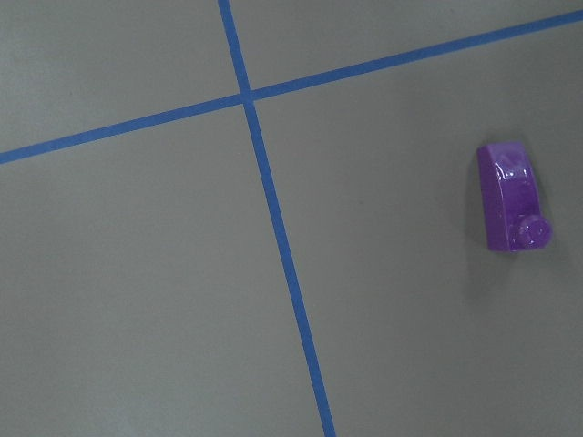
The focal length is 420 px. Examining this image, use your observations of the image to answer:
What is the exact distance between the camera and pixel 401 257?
38.8 cm

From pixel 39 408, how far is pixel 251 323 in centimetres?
21.1

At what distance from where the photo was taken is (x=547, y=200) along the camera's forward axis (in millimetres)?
389

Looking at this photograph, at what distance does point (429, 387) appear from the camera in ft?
1.26

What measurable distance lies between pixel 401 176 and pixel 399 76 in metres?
0.09

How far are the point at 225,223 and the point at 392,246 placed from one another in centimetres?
15.5

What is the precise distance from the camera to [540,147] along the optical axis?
390 mm

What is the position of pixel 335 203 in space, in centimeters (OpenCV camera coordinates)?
(4.0, -1.6, 39.0)

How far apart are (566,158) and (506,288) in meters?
0.13

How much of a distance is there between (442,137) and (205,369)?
0.998 feet

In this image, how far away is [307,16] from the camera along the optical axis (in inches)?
15.54

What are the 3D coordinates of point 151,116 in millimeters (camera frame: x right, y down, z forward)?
(-130, -97, 394)

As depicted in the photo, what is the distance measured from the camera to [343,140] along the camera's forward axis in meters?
0.39

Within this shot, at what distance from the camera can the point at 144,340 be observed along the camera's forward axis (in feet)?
1.27

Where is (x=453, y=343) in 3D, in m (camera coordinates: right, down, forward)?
(0.147, 0.112, 0.386)

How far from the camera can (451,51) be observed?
39.2 centimetres

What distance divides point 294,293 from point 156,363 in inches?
5.60

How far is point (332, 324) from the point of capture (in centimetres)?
38.7
